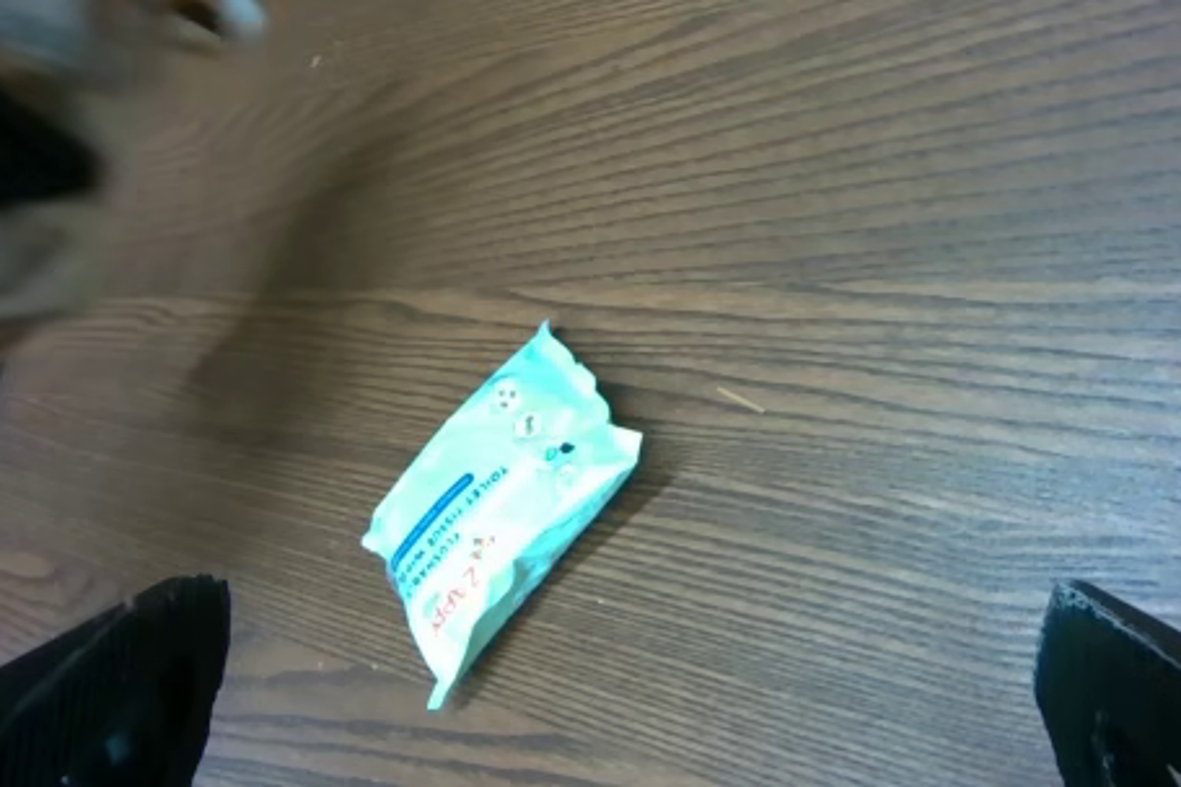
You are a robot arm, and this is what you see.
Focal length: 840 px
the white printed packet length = 11 centimeters
